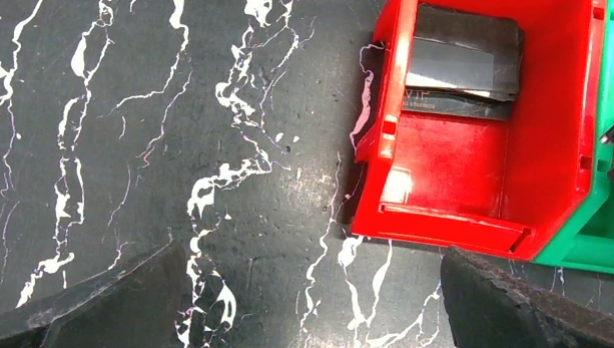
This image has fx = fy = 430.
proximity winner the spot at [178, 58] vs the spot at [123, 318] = spot at [123, 318]
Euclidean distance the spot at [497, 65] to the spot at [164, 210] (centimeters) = 25.0
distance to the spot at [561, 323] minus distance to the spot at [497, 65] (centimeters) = -22.5
